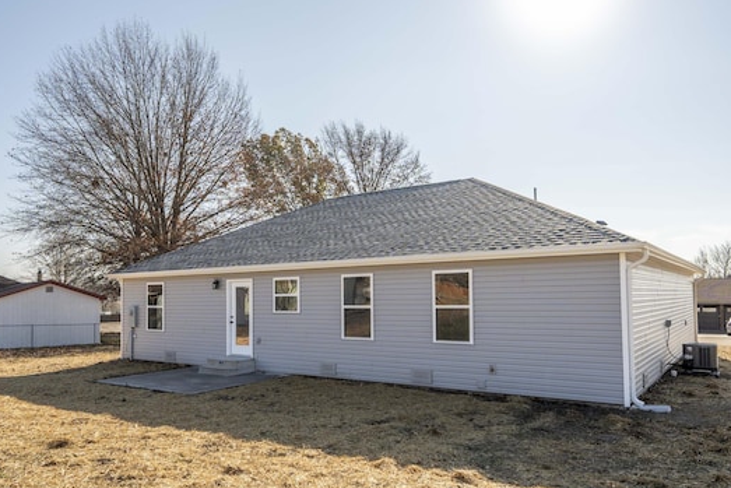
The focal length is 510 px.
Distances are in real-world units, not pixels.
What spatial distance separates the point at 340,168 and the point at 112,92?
15.2m

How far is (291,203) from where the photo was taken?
30.0 metres

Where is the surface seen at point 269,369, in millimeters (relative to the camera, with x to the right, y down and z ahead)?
(-2222, 2902, 11573)

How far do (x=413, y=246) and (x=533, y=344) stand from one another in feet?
9.49

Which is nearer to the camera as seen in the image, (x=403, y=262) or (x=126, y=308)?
(x=403, y=262)

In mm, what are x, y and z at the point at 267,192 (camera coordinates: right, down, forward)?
(-5026, -2647, 26075)

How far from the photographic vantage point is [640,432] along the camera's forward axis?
6.37 metres

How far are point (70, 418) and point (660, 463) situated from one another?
7.74 meters

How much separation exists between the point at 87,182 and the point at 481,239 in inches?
716

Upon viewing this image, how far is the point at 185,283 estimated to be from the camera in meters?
13.2

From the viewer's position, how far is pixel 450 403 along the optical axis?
819 centimetres

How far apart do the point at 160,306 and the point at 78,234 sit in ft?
32.5

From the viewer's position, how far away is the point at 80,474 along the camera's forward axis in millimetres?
4771

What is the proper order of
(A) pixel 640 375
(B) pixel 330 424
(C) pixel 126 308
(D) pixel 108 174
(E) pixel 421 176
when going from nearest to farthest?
(B) pixel 330 424 < (A) pixel 640 375 < (C) pixel 126 308 < (D) pixel 108 174 < (E) pixel 421 176

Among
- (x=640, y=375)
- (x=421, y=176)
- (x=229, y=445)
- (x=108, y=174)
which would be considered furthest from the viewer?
(x=421, y=176)

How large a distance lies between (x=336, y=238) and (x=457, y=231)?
122 inches

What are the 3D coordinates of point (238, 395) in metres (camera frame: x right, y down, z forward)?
(-2.35, 2.79, 9.26)

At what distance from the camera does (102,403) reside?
8623 millimetres

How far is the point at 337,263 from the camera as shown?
1028 centimetres

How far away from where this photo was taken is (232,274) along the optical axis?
482 inches

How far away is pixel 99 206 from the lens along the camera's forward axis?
21.2m

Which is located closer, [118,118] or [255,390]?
[255,390]
